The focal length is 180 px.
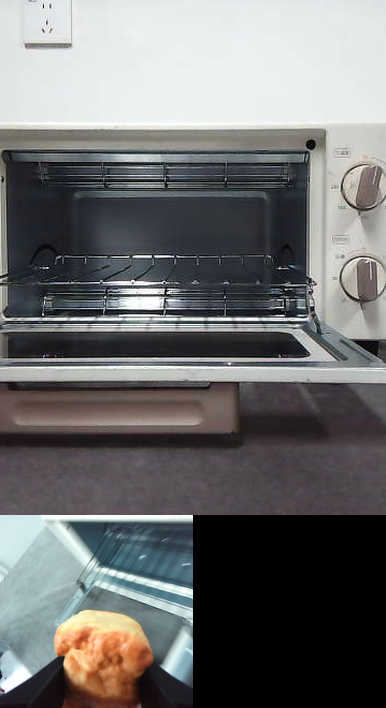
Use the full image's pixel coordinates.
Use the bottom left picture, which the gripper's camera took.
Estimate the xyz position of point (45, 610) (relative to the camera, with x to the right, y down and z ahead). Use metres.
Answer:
(-0.150, -0.004, 0.535)

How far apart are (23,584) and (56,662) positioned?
629 millimetres

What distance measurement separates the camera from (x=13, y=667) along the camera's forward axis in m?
0.48

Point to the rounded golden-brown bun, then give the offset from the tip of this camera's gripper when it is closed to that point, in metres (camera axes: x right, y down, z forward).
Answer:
(103, 661), offset (-0.001, -0.006, -0.041)

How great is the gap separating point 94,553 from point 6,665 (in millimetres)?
379

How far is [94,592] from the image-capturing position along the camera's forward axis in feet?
1.52

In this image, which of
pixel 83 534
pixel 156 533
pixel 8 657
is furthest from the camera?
pixel 8 657

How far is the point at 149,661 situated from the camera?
86 mm

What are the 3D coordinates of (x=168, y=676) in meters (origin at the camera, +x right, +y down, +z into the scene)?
(0.033, 0.030, 0.083)

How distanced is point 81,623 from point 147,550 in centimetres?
37.5

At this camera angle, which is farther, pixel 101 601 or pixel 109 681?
pixel 101 601

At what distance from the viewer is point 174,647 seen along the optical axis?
305mm

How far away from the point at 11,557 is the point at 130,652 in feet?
5.04

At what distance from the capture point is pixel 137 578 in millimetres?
353

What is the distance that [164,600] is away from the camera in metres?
0.34

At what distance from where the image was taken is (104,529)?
0.41 m

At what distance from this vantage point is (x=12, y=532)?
1.33 metres

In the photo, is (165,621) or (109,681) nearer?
(109,681)
